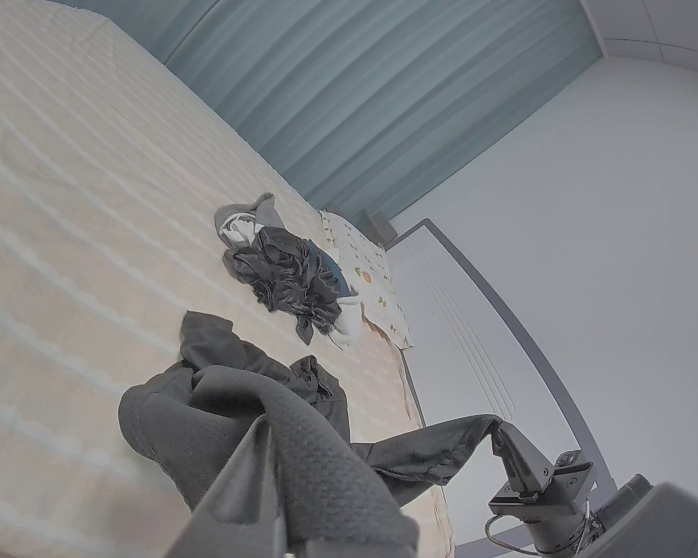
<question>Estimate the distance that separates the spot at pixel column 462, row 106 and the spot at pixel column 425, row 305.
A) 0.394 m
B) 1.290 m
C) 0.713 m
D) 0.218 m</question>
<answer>B</answer>
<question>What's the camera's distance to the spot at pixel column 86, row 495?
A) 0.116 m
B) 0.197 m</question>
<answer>A</answer>
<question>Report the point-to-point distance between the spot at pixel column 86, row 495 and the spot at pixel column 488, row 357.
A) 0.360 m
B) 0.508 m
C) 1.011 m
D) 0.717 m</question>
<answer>C</answer>
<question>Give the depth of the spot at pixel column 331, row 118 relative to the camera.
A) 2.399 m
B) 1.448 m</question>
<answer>B</answer>
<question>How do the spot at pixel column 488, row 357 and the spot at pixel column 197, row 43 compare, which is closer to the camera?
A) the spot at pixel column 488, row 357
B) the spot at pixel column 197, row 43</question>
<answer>A</answer>
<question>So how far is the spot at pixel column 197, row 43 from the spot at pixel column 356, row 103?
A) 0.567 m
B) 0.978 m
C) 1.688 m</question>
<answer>B</answer>
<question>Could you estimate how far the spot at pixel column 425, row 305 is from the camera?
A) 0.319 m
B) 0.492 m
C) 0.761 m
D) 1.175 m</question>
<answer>D</answer>
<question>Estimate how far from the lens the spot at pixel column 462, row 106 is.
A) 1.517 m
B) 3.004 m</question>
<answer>A</answer>
